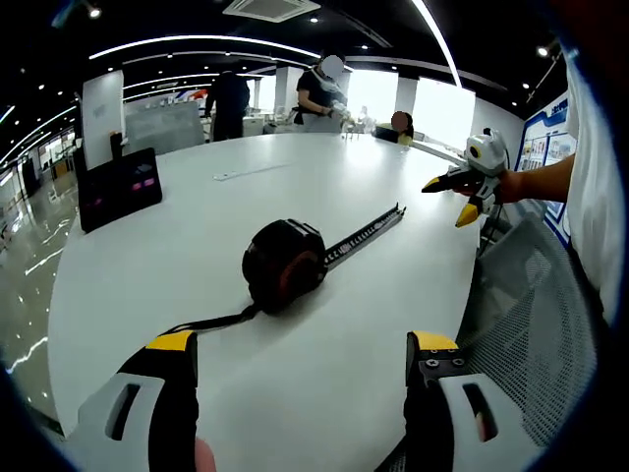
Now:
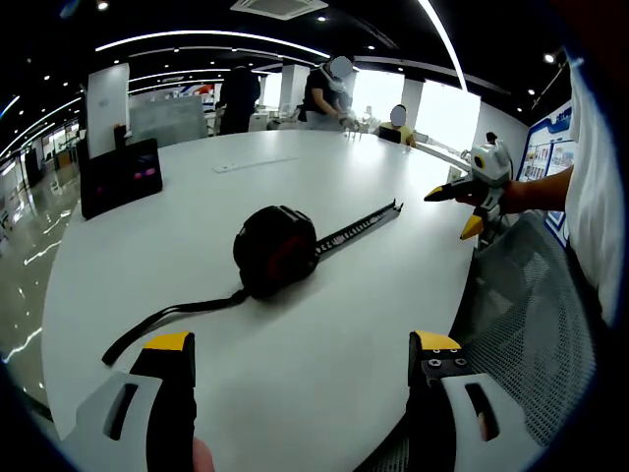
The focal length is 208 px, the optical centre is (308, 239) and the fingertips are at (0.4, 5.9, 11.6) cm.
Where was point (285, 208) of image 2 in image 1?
[293, 222]
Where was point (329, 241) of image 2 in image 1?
[336, 250]
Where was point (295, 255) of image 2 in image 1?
[305, 268]
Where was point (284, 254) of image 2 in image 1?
[295, 269]
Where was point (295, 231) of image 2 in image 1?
[305, 245]
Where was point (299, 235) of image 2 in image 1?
[309, 249]
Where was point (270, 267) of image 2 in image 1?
[281, 283]
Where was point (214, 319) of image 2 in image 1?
[226, 334]
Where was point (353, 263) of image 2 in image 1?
[359, 270]
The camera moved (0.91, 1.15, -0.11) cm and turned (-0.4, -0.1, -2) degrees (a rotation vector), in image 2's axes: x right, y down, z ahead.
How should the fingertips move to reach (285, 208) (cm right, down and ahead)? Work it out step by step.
In image 1: (293, 222)
Lens distortion: small
Corrected for the turn = (293, 222) rotated by (0.4, 0.1, 2) degrees = (294, 220)
Disparity in y = 220 - 208 = 12 px
Pixels from centre = 220 - 239 = -19 px
Depth = (focal length * move down - pixels from centre * move ahead) / disparity = (208 * 1.15 - (-19) * (-0.11)) / 12 = (239.2 - 2.09) / 12 = 237.11 / 12 = 19.8 cm
Right of the camera = (x - centre x) * depth / focal length = (285 - 308) * 19.8 / 208 = -2.2 cm
Down from the camera = (y - centre y) * depth / focal length = (208 - 239) * 19.8 / 208 = -3.0 cm
Offset = (right, down, depth) - fingertips = (-2.2, -3.0, 19.8) - (0.4, 5.9, 11.6) = (-2.6, -8.9, 8.2) cm
Would the fingertips close on that exact spot? no
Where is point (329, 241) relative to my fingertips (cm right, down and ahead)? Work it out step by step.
In image 1: (336, 250)
Lens distortion: small
Corrected for the turn = (336, 250) rotated by (0.4, 0.1, 2) degrees = (336, 250)
Disparity in y = 250 - 241 = 9 px, too small to triangulate
Estimated depth ≈ 29.1 cm
Right of the camera = (x - centre x) * depth / focal length = (329 - 308) * 29.1 / 208 = 2.9 cm
Down from the camera = (y - centre y) * depth / focal length = (241 - 239) * 29.1 / 208 = 0.3 cm
Offset = (right, down, depth) - fingertips = (2.9, 0.3, 29.1) - (0.4, 5.9, 11.6) = (2.5, -5.6, 17.5) cm
Would the fingertips close on that exact spot? no
